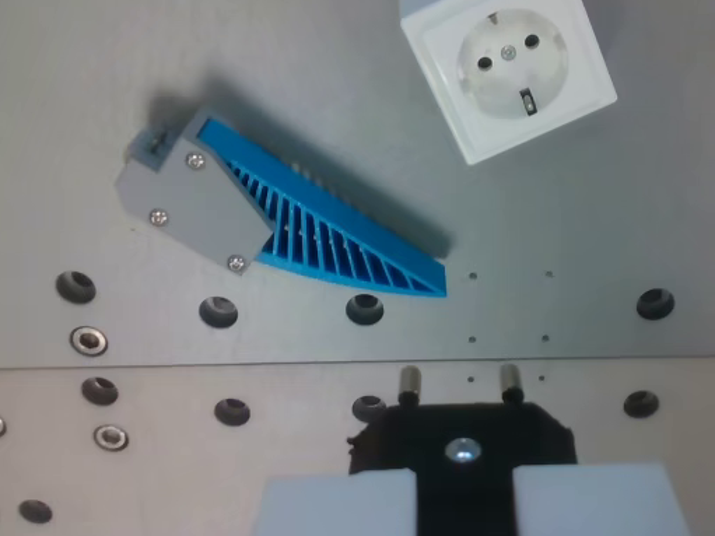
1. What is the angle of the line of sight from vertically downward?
29°
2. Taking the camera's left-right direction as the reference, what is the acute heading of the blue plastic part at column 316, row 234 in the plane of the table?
34°
